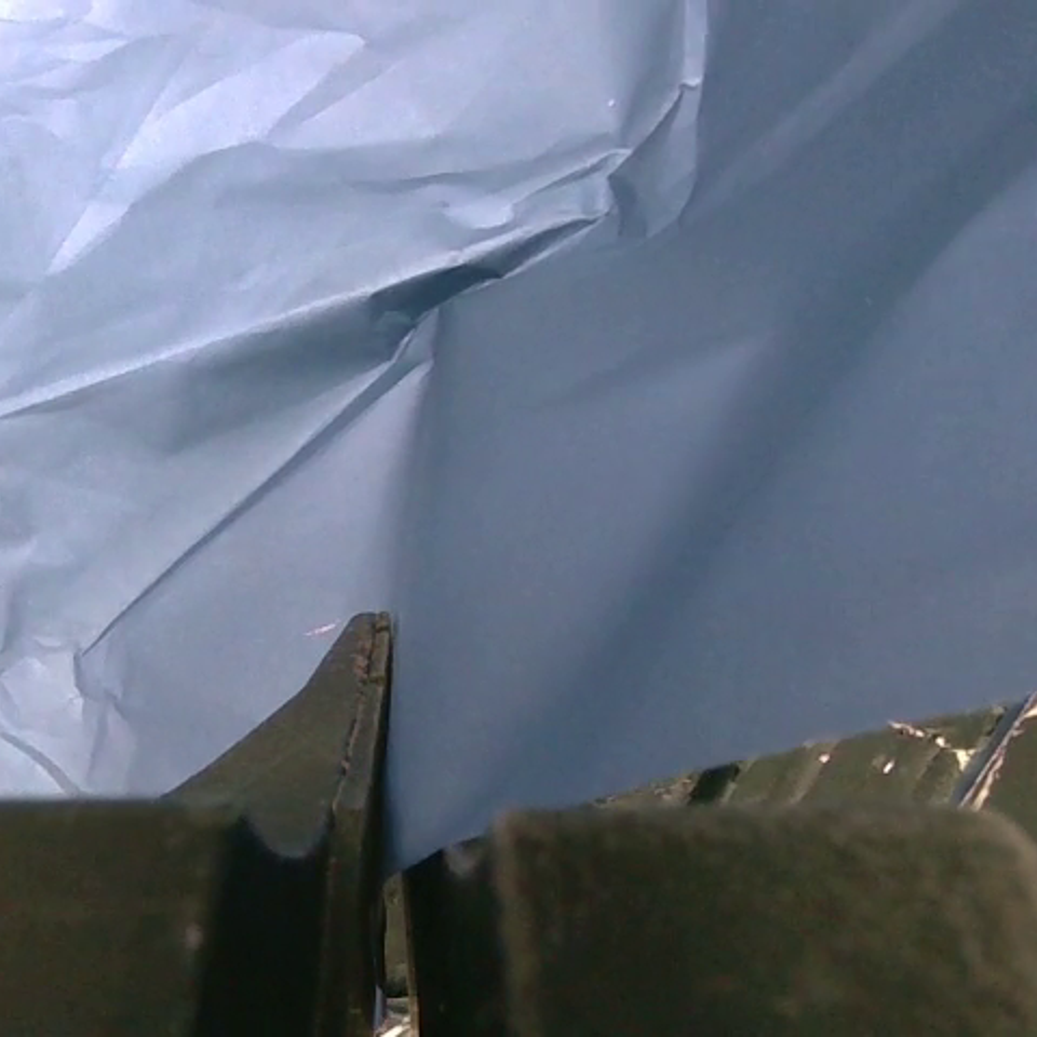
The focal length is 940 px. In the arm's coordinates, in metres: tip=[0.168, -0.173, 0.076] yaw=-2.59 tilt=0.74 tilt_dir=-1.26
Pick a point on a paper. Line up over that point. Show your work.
Paper: pixel (720, 346)
Spot straight below the gripper: (339, 569)
Error right in the image ~ 0.063 m
Error up in the image ~ 0.047 m
Image right, in the arm's axes = (cos(yaw), sin(yaw)) = (cos(-2.59), sin(-2.59)) = (-0.852, -0.524)
Image up, in the arm's axes = (-sin(yaw), cos(yaw)) = (0.524, -0.852)
Move = error right * image right + error up * image up = 0.063 * (-0.852, -0.524) + 0.047 * (0.524, -0.852) = (-0.029, -0.073) m
Goal = tip + move = (0.168, -0.173) + (-0.029, -0.073) = (0.139, -0.246) m
Distance to move = sqrt((-0.029)**2 + (-0.073)**2) = 0.079 m
Lined up before moving (within 0.02 m)? 0.079 >= 0.02, so no
